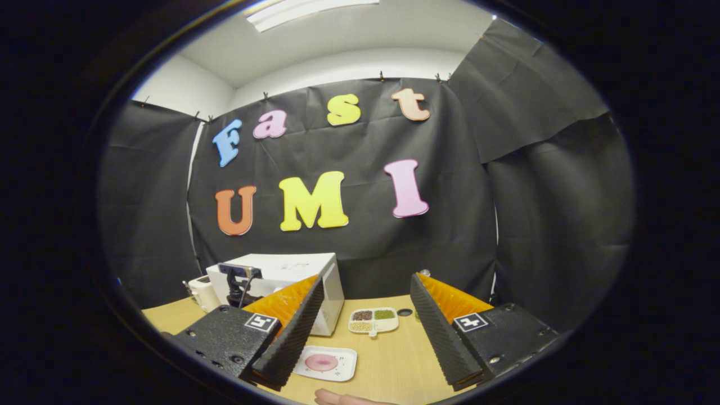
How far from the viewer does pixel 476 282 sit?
678 mm

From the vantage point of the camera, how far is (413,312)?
50.1 centimetres

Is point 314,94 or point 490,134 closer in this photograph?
point 490,134

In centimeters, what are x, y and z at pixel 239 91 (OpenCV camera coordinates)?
(-99.6, -105.2, 88.7)

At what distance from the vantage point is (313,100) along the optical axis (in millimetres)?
906

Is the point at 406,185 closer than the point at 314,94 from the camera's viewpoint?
Yes

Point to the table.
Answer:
(388, 360)

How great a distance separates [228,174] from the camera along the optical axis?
829 millimetres

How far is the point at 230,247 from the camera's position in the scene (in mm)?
785

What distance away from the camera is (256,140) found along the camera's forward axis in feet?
2.899

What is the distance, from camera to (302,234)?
2.679 ft

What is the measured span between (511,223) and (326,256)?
78.7cm

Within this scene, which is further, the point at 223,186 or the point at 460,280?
the point at 223,186

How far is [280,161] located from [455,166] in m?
0.905

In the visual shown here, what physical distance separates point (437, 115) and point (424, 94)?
220mm

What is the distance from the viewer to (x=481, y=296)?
0.665 meters

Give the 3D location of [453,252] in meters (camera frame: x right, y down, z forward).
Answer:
(0.416, 0.240, 0.719)

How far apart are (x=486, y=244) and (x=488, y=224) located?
11.1 centimetres
